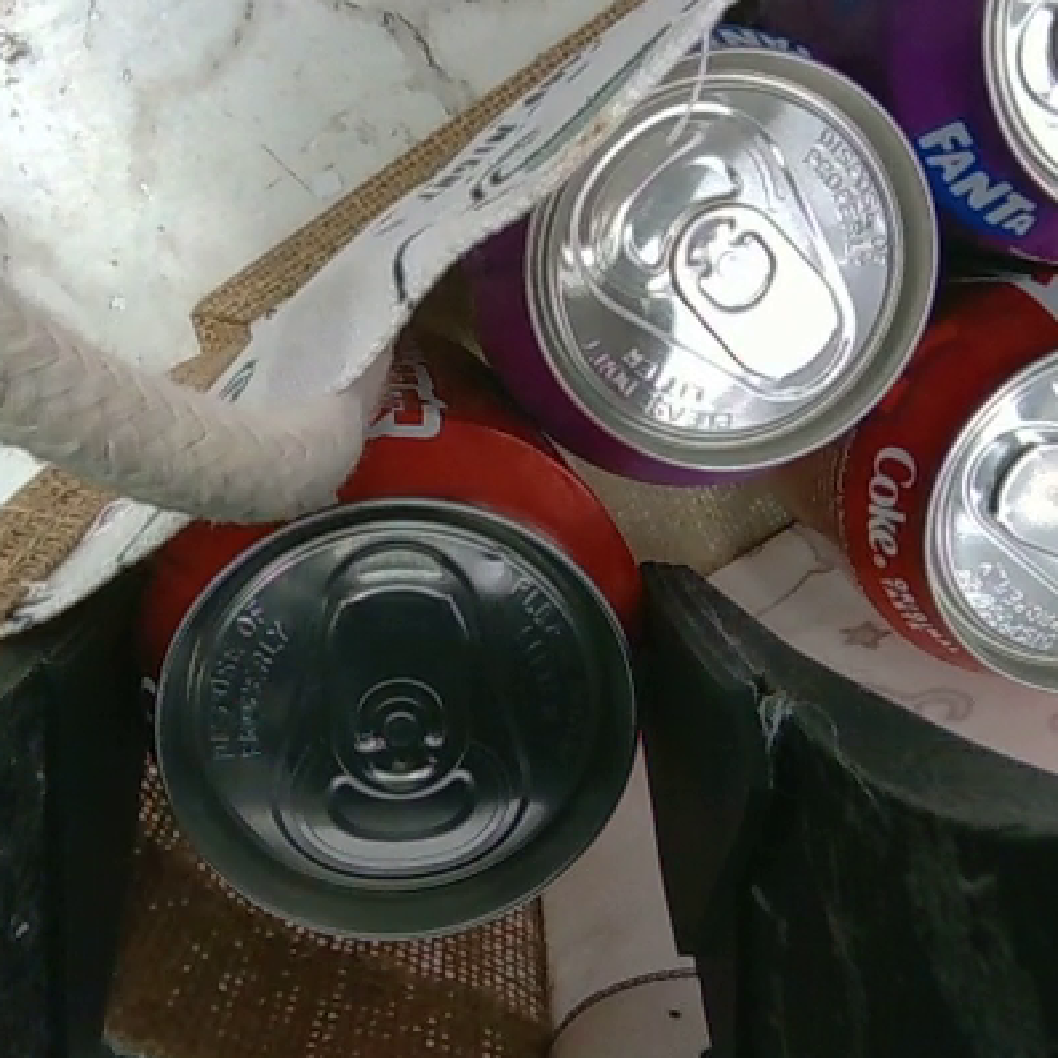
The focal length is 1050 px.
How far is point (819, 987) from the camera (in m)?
0.076
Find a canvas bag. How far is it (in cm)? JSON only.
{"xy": [358, 1014], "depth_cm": 15.8}
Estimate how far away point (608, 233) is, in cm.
13.6
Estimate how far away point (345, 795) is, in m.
0.118
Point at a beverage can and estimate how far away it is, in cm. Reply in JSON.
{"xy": [395, 686], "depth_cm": 11.5}
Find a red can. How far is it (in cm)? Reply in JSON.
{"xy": [1040, 502], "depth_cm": 14.5}
